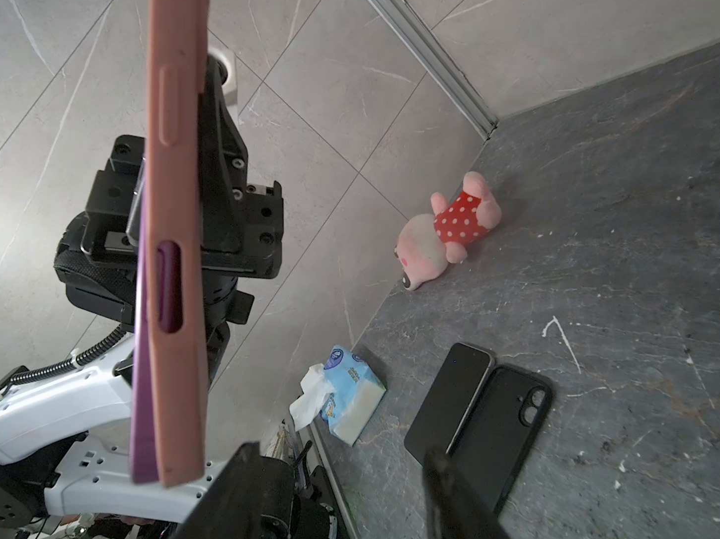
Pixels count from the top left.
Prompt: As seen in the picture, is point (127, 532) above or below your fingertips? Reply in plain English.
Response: Point (127, 532) appears below the fingertips in the picture.

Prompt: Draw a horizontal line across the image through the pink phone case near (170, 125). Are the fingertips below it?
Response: Yes.

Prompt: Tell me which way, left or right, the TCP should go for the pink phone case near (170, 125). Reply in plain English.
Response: Relative to my fingers, the pink phone case near (170, 125) is on my left.

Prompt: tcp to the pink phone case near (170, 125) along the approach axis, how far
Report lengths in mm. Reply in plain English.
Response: Looking down the gripper's axis, the fingertips are behind the pink phone case near (170, 125) by 23 mm.

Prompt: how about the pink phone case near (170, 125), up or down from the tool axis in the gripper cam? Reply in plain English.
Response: For the jaws to point directly at the pink phone case near (170, 125), the camera frame direction is up.

